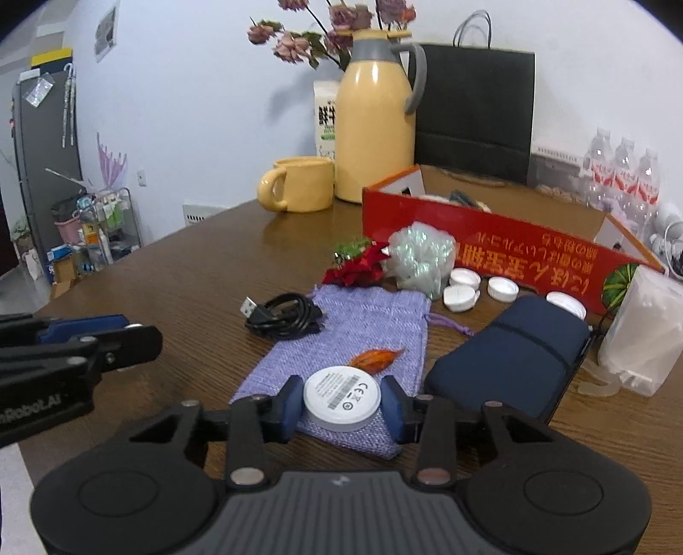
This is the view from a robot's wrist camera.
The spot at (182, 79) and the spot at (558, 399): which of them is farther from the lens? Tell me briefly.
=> The spot at (182, 79), I'd say.
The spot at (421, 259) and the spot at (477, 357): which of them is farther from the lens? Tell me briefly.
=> The spot at (421, 259), I'd say.
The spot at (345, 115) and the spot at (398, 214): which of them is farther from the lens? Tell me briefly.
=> The spot at (345, 115), I'd say.
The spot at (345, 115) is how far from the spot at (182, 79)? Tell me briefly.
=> My estimate is 36.5 inches.
